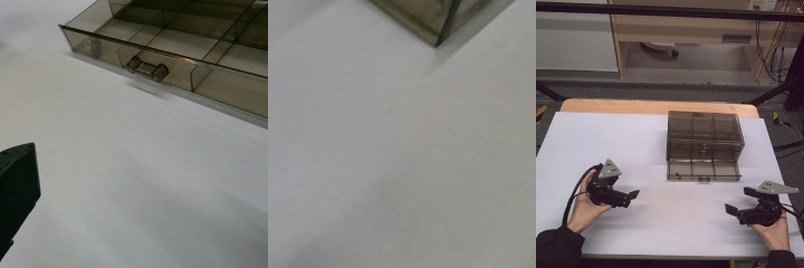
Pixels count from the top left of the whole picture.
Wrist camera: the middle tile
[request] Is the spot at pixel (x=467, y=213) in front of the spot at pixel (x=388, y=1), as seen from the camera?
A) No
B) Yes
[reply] B
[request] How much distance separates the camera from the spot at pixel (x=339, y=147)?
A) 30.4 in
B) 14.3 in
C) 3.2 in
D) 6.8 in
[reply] D
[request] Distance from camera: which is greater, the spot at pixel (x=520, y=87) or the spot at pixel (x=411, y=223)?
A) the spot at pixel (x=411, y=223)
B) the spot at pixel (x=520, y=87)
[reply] B
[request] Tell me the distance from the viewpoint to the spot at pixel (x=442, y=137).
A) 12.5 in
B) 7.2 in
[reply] B
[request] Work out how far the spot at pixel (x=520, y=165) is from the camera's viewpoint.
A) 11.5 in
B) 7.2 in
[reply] B
